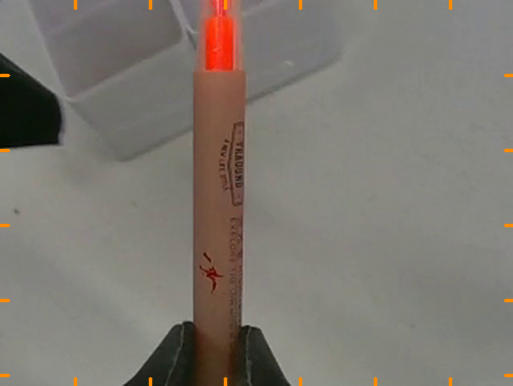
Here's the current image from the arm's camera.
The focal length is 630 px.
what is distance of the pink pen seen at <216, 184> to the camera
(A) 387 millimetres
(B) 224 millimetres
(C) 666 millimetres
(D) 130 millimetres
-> (D) 130 millimetres
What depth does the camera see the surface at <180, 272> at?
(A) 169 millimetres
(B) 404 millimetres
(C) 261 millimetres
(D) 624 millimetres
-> (B) 404 millimetres
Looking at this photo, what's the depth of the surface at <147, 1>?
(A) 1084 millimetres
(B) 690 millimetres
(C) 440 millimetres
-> (C) 440 millimetres
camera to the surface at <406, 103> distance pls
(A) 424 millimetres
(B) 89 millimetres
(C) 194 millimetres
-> (A) 424 millimetres
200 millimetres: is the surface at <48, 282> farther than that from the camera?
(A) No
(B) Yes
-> (B) Yes
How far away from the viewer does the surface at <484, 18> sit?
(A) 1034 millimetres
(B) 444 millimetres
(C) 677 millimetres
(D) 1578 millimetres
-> (B) 444 millimetres
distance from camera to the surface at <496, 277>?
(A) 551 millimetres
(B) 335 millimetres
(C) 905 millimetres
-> (B) 335 millimetres
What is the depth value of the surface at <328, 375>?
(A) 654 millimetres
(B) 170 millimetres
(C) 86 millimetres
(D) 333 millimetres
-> (D) 333 millimetres
